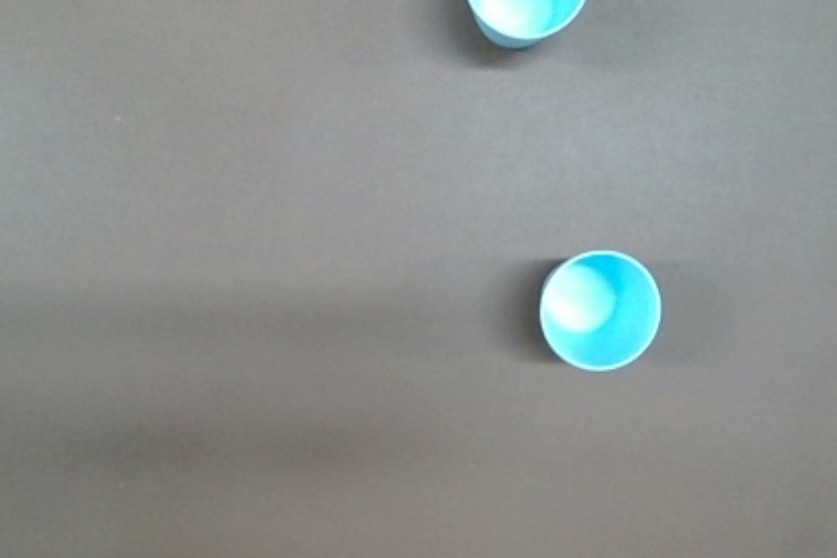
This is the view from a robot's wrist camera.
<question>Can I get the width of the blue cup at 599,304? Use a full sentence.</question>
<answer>A gripper closing on the blue cup at 599,304 needs an opening of about 8.9 cm.</answer>
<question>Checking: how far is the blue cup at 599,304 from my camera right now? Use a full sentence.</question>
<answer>Looking through the camera, the blue cup at 599,304 is about 56.7 cm away.</answer>
